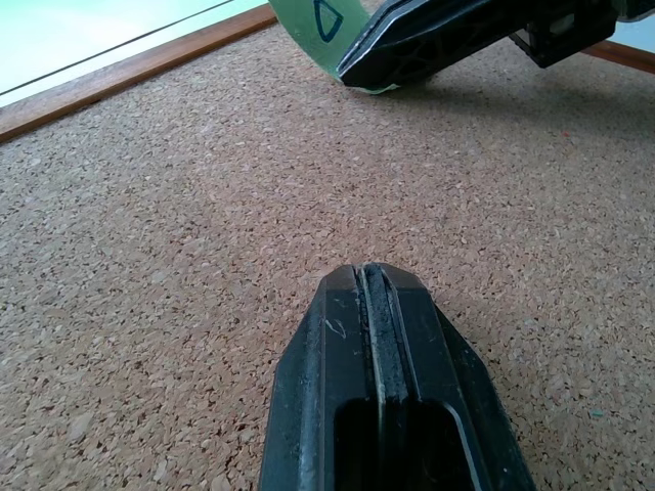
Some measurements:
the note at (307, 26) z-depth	7.0 in
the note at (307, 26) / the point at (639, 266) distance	6.2 in
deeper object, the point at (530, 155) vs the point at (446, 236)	The point at (530, 155)
